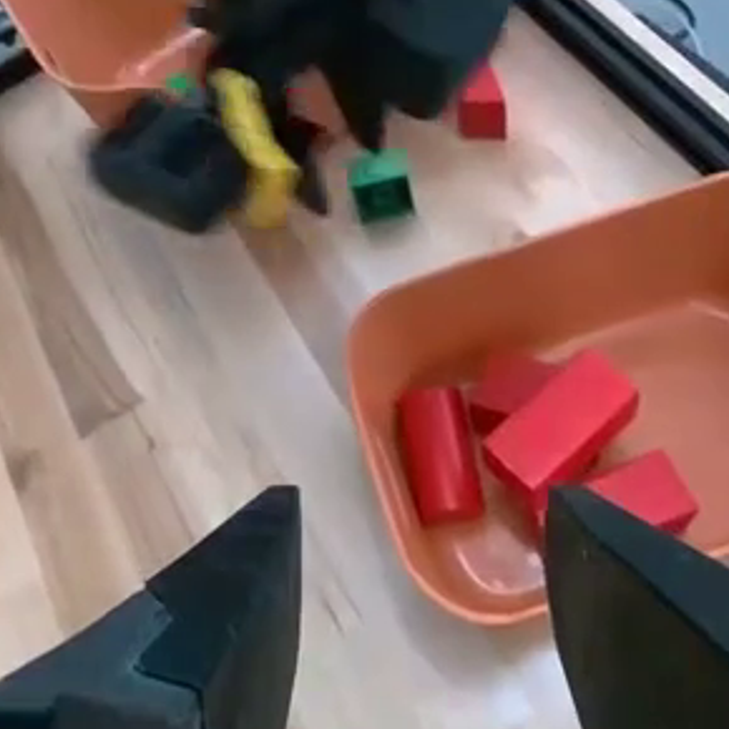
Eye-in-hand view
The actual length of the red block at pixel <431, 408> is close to 2.3 inches.
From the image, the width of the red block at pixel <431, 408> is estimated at 1.2 inches.
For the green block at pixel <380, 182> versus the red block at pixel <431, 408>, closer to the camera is the red block.
